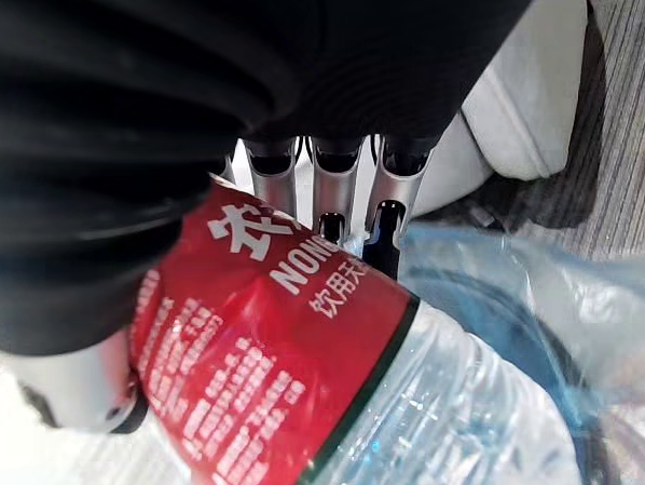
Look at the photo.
Distance between the red label at (268,376) and point (338,479) please
Give it in inches.
They're about 1.1 inches apart.
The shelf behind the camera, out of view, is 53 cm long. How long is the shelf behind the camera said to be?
53 cm
Please tell me the depth of the red label at (268,376) as seen from the camera. Give it in inches.
Depth: 3.0 inches.
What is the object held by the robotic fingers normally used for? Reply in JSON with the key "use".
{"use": "holding drinking water"}
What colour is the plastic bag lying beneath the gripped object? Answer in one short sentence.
The plastic bag is a translucent light blue.
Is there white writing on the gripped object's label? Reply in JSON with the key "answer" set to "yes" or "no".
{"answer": "yes"}
Which one is more in the foreground, point (106,333) or point (392,324)?
Closer: point (106,333)
Work out how far point (239,415) is from the camera's viewpoint. Give it in inches.
It's 3.0 inches away.
